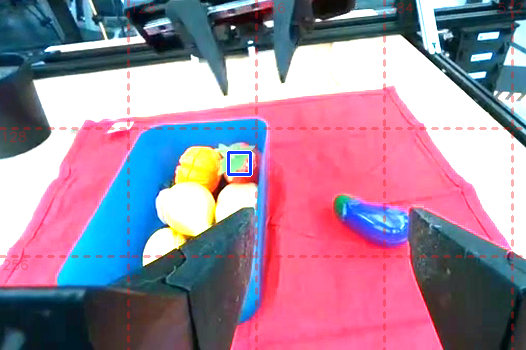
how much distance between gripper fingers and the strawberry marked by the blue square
19.8 centimeters
